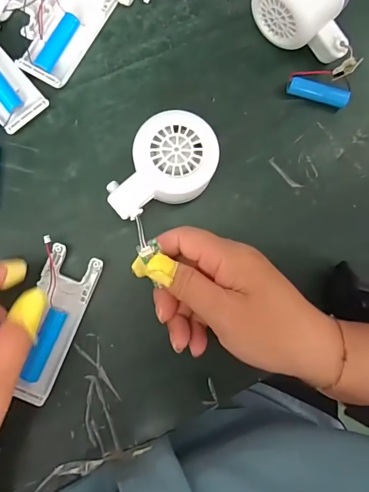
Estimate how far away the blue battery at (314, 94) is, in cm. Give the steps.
Edges: (287, 83), (349, 101)
Actual size ≈ 5.3 cm
Apparent size = √((349 − 287)² + (101 − 83)²) = 65 px
Focal length ≈ 380 px
Distance from the camera = focal length × actual size / apparent size = 380 × 5.3 / 65 = 31.0 cm
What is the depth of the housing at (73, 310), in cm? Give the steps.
Edges: (94, 258), (34, 406)
Actual size ≈ 11.6 cm
Apparent size = √((94 − 34)² + (406 − 258)²) = 160 px
Distance from the camera = focal length × actual size / apparent size = 380 × 11.6 / 160 = 27.6 cm
